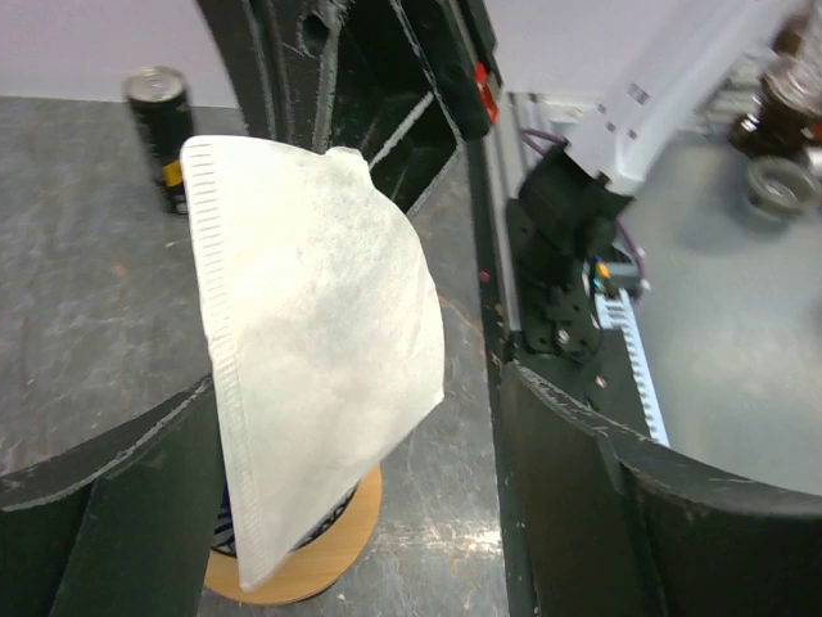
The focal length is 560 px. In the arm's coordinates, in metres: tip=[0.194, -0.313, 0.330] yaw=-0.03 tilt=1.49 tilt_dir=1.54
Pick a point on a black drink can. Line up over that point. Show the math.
Black drink can: at (157, 102)
Spot straight below the gripper: (370, 410)
Offset right in the picture ≈ -0.190 m
Offset up in the picture ≈ 0.359 m
Picture right, in the arm's axes = (cos(yaw), sin(yaw)) = (cos(-0.03), sin(-0.03)) = (1.000, -0.030)
Picture up, in the arm's axes = (-sin(yaw), cos(yaw)) = (0.030, 1.000)
Move = offset right * picture right + offset up * picture up = -0.190 * (1.000, -0.030) + 0.359 * (0.030, 1.000) = (-0.179, 0.365) m
New position = tip + move = (0.194, -0.313) + (-0.179, 0.365) = (0.015, 0.052) m
Length of the move = sqrt((-0.179)^2 + 0.365^2) = 0.407 m
Already lined up (within 0.02 m)? 0.407 >= 0.02, so no
